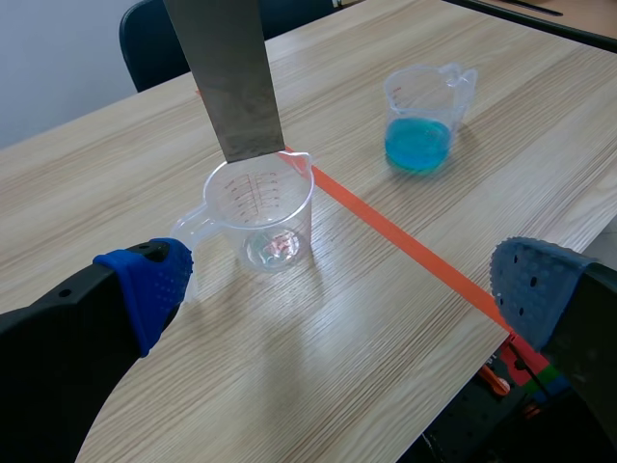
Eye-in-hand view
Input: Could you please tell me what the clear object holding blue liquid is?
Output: A plastic measuring cup
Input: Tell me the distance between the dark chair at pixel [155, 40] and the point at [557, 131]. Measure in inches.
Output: 25.0 in
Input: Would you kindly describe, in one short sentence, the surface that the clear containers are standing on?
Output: They are standing on a light wood-grain tabletop.
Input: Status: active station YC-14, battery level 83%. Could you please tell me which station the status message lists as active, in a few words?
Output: YC-14
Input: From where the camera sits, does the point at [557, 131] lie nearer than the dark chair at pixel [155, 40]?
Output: yes
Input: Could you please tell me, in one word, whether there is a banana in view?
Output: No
